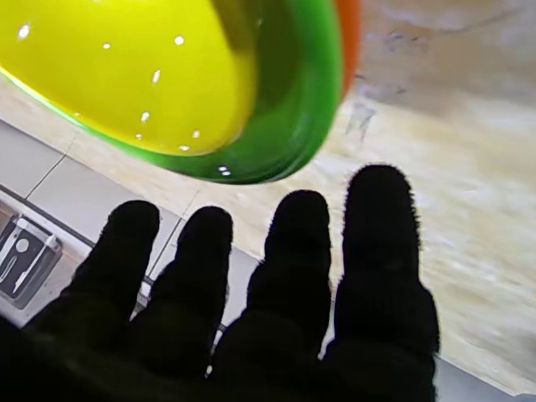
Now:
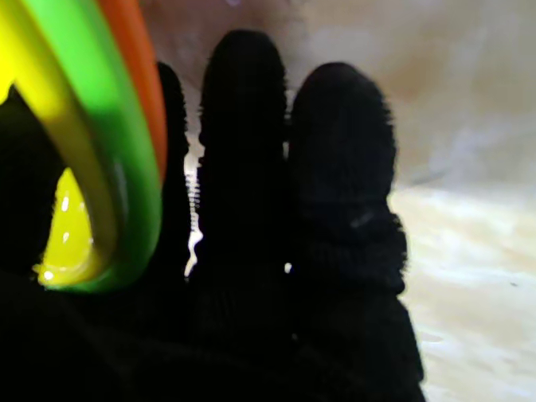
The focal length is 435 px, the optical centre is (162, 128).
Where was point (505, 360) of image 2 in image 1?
out of view
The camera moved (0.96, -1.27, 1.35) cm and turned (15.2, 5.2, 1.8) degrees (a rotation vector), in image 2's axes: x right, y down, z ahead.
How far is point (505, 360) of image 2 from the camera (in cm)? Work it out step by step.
Same point in image 1: out of view, so can't triangulate
Depth by eye ≈ 15.9 cm
